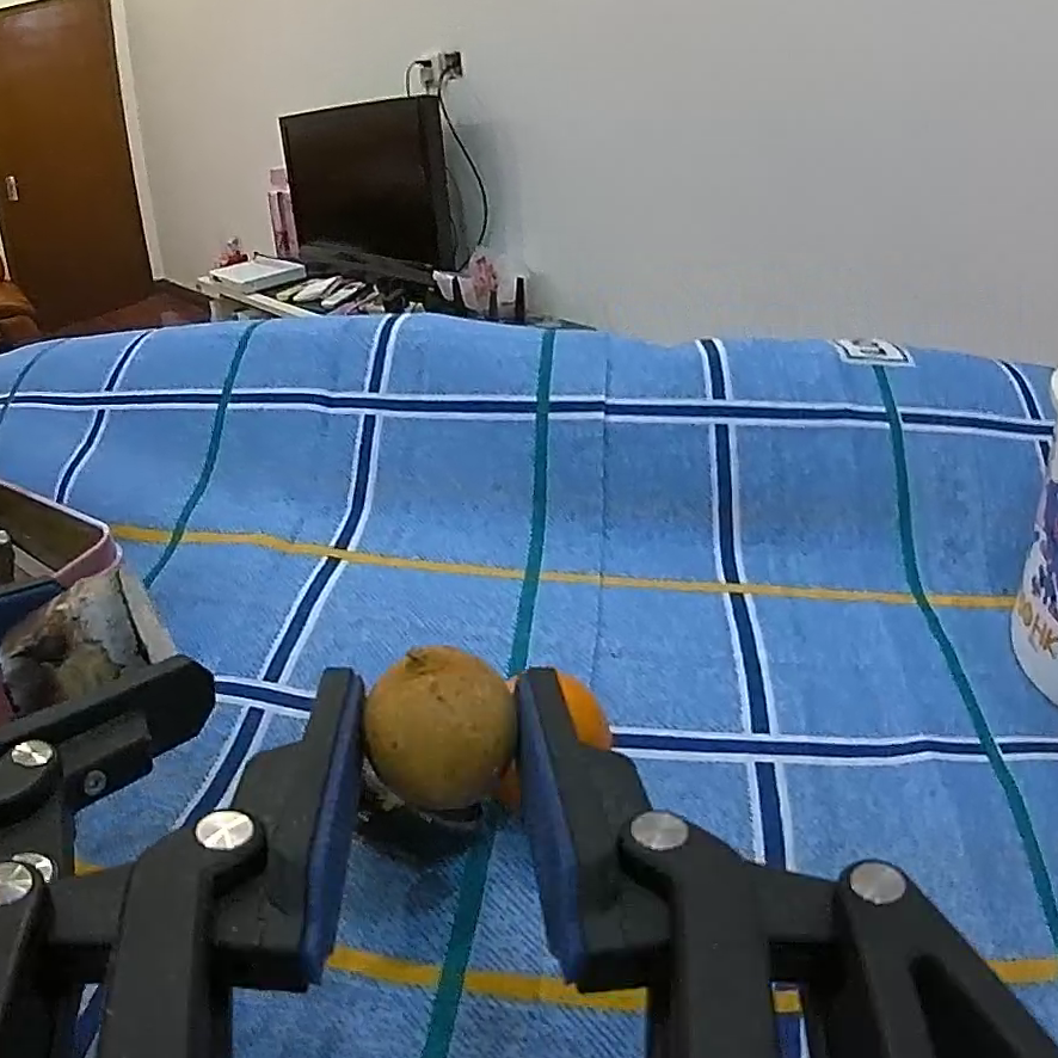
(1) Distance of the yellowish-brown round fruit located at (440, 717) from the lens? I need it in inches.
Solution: 4.1 in, roughly.
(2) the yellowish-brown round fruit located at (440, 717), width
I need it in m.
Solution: 0.023 m wide.
